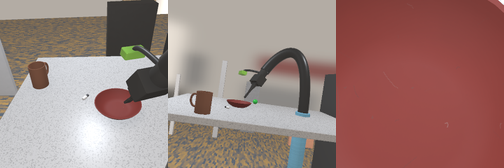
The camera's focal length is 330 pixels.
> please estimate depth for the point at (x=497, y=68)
~18.3 centimeters
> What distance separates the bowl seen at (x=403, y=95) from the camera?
~19.6 centimeters
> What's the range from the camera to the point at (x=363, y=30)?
~19.6 centimeters
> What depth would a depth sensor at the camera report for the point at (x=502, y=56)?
~17.9 centimeters
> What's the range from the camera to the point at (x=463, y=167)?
~18.7 centimeters
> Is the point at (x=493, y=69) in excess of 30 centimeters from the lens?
no
